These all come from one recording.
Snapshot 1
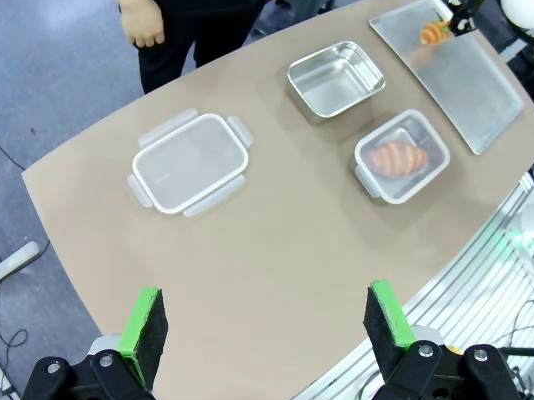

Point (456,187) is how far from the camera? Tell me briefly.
Estimated at 70.8 cm.
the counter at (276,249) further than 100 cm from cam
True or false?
False
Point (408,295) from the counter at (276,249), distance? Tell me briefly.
26.9 cm or so.
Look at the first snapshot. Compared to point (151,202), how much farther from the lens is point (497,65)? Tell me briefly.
Roughly 25.1 cm.
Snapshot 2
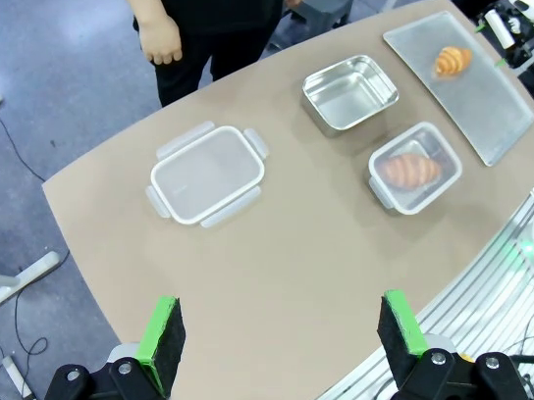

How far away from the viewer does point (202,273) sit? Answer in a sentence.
It's 58.4 cm away.
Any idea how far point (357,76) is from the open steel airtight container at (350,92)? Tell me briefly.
Somewhere around 4.5 cm.
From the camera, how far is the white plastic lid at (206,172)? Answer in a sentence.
Its depth is about 62.7 cm.
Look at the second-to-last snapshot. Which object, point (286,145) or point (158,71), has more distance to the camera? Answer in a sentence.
Point (158,71) is further away.
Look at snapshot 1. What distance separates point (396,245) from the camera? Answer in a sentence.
Its depth is about 65.1 cm.
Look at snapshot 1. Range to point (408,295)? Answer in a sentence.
Point (408,295) sits about 63.3 cm away.
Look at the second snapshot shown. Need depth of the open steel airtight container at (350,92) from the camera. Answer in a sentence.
I'd say 72.0 cm.
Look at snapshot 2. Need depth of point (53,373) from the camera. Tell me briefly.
Somewhere near 124.0 cm.
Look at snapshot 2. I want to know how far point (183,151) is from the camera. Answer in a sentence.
Its depth is about 63.0 cm.
